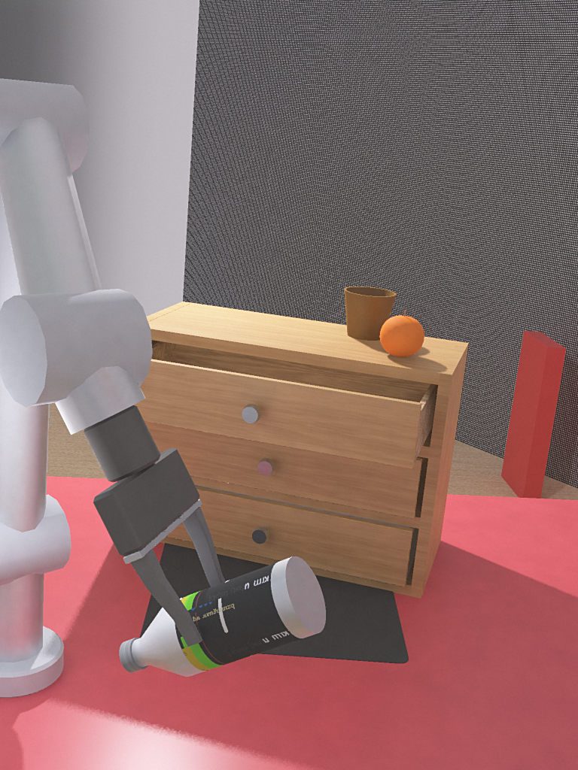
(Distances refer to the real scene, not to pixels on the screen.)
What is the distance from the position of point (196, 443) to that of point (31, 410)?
1.528 ft

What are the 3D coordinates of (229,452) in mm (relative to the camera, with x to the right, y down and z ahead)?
(-94, 107, 1510)

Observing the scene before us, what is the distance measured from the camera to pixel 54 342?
0.785 m

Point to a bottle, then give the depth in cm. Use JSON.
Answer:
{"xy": [234, 620], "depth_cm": 82.4}

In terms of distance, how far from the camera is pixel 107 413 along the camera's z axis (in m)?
0.819

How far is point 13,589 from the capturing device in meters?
1.142

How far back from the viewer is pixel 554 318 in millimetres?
4482

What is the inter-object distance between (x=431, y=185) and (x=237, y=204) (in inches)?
66.03

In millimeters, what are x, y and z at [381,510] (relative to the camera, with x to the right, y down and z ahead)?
(142, 192, 1461)

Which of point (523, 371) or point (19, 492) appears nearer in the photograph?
point (19, 492)

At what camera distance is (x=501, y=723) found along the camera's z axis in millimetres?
1193

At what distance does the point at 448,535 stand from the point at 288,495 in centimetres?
37.5

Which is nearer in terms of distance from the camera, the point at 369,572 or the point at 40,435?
the point at 40,435

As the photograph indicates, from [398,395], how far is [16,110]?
2.620 feet

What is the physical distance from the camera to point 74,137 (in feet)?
3.310

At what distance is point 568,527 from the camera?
1812mm

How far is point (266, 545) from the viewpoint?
1.532 metres

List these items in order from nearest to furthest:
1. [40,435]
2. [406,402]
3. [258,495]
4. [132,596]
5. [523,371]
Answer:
[40,435] → [406,402] → [132,596] → [258,495] → [523,371]
